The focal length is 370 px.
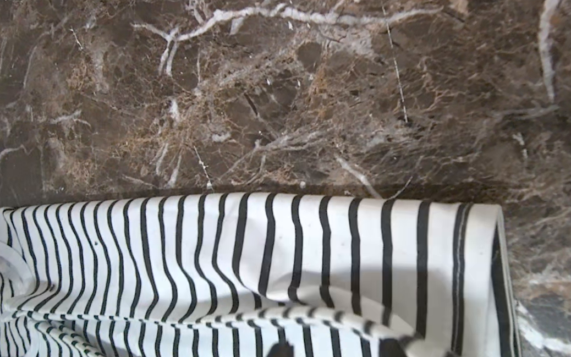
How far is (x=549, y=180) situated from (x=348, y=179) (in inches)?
3.78

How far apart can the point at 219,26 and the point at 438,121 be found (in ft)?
0.507

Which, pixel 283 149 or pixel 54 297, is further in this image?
pixel 54 297

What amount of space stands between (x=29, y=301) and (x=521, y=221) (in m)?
0.411

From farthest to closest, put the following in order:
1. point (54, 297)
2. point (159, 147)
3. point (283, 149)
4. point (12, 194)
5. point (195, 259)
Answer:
point (12, 194)
point (54, 297)
point (159, 147)
point (195, 259)
point (283, 149)

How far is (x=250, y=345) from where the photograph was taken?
0.792 ft

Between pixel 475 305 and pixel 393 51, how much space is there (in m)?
0.119

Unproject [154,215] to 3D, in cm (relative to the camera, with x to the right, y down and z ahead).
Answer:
(-8.9, 2.3, 27.6)

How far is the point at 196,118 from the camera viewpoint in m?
0.263

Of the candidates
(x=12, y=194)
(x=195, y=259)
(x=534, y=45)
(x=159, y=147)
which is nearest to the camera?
(x=534, y=45)

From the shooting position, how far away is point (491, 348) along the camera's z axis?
156mm

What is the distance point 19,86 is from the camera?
391mm

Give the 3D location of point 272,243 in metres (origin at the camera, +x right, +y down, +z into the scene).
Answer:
(-0.006, 0.035, 0.223)

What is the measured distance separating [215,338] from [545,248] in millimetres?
203

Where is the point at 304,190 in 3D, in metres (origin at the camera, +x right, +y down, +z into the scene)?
(0.013, 0.006, 0.218)

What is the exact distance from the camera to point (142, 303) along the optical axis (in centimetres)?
29.9

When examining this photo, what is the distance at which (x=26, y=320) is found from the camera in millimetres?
389

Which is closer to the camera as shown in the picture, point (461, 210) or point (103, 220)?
point (461, 210)

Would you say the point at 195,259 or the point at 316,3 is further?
the point at 195,259

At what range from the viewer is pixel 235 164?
9.69 inches

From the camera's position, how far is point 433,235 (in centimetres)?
16.6

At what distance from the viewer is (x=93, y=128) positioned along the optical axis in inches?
12.95

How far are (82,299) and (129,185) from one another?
0.340ft
